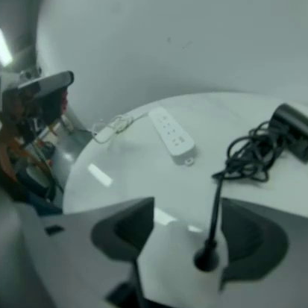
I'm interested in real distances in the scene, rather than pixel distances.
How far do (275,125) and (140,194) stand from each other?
28.7cm

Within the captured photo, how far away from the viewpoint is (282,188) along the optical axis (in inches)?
3.85

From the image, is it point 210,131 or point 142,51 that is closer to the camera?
point 210,131

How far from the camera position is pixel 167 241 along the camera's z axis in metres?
0.14

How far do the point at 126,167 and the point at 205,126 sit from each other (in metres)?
0.20

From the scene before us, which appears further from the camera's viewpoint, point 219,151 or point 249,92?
point 249,92

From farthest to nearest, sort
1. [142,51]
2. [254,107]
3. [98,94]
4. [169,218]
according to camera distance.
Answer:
[98,94] → [142,51] → [254,107] → [169,218]

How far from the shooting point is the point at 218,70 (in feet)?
0.96

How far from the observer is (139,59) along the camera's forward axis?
452 mm

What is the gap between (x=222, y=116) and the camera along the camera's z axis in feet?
0.77

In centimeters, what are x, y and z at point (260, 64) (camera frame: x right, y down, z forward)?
(31.4, -28.6, 18.5)

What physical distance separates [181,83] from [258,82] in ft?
1.03

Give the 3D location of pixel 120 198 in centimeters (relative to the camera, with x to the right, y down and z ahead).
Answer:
(-6.6, 8.5, 21.3)

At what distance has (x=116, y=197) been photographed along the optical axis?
21.9 centimetres

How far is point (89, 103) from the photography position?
1.23 metres

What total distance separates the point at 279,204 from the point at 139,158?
0.893 ft

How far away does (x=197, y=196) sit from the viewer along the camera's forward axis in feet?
0.52
